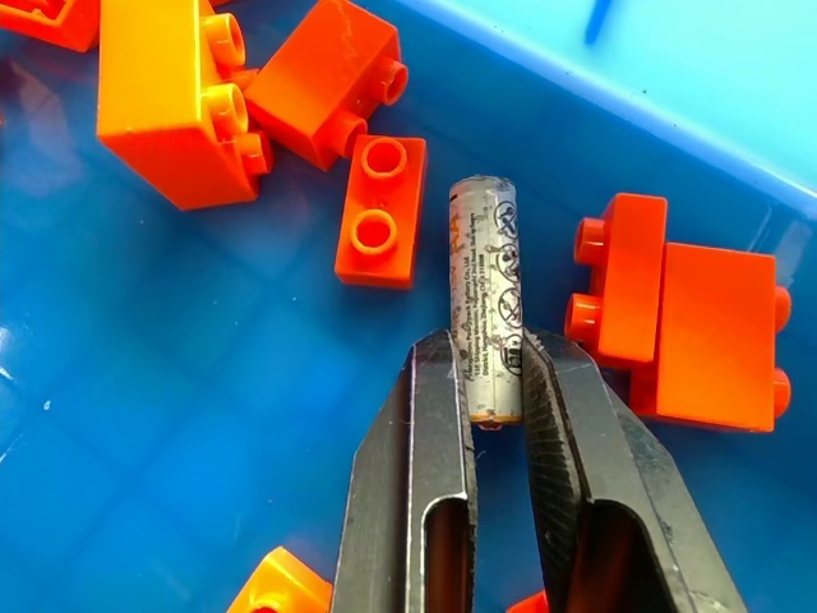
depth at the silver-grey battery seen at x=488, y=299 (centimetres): 10
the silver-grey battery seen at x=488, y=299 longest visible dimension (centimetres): 5
